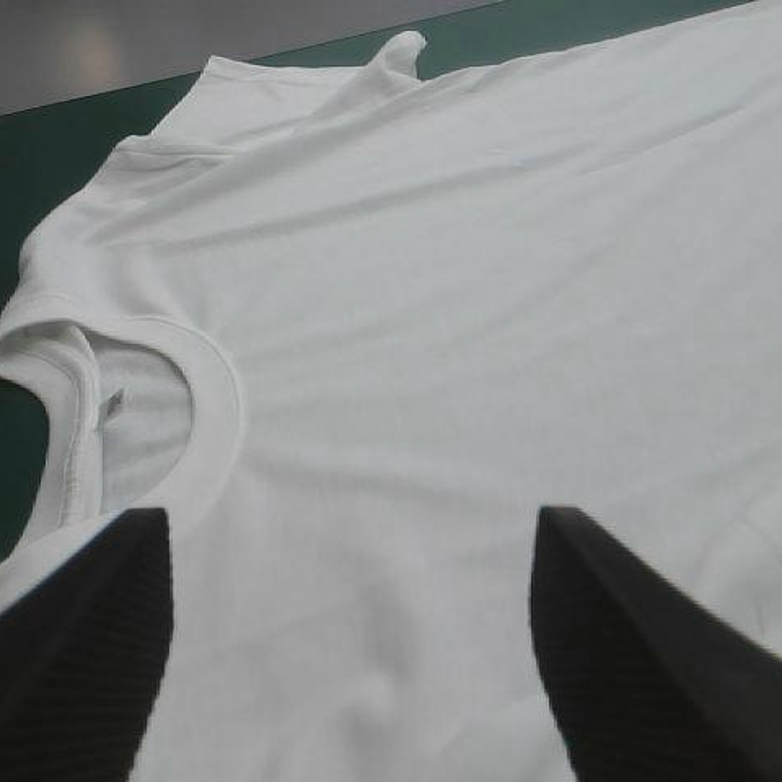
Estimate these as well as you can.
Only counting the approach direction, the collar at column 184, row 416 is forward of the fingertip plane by 0.207 metres.
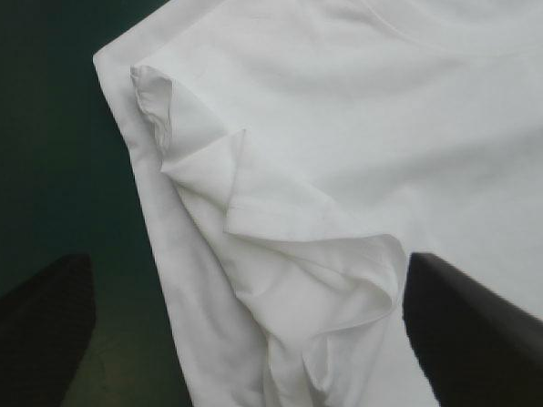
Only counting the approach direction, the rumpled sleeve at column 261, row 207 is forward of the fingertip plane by 0.125 metres.
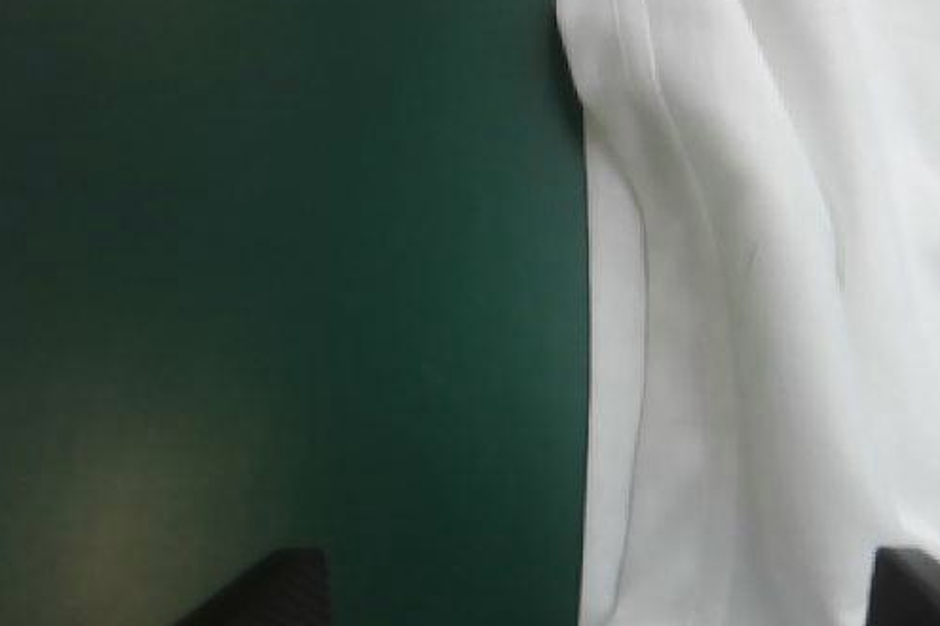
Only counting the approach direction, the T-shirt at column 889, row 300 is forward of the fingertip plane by 0.091 metres.
